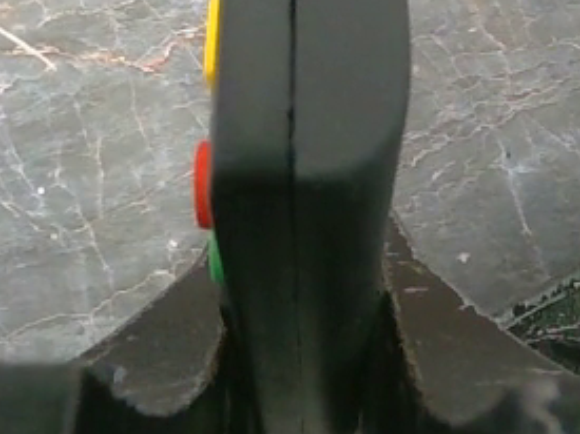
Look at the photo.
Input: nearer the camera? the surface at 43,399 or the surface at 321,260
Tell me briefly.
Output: The surface at 43,399 sits closer.
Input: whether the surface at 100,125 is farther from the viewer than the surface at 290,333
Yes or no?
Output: Yes
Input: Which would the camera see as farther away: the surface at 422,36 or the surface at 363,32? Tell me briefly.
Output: The surface at 422,36 is further.
